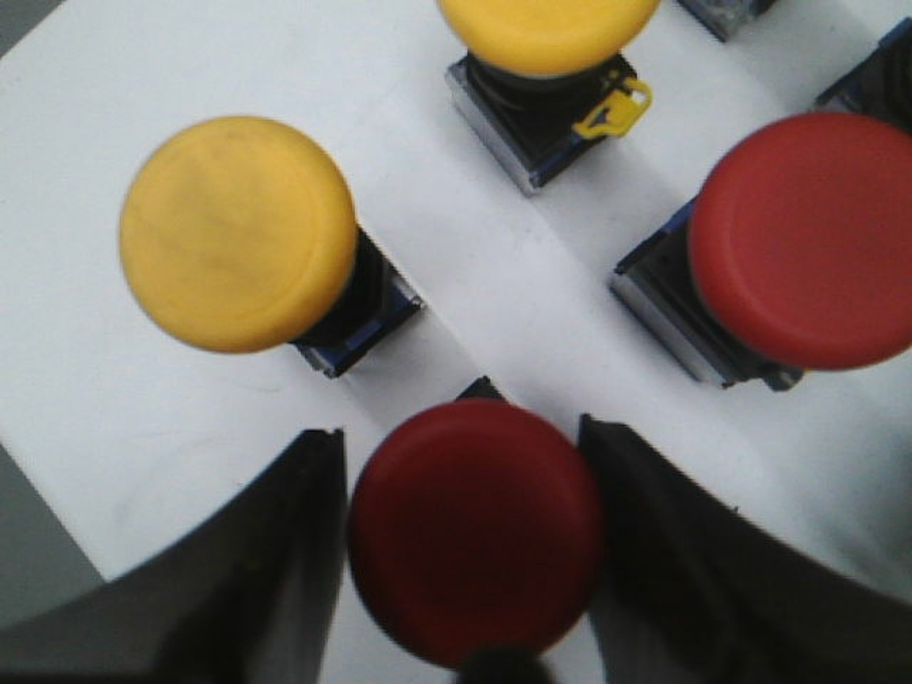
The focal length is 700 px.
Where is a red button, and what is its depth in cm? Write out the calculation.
Pixel: (475, 526)
Edge pixels: (350, 555), (599, 507)
Span in pixels = sqrt((599 - 350)^2 + (555 - 507)^2) = 254 px
Physical span ≈ 3.7 cm
Distance = focal length * physical span / span in pixels = 700 * 3.7 / 254 = 10.2 cm
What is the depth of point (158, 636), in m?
0.061
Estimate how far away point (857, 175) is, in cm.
10.1
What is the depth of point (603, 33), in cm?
10.9
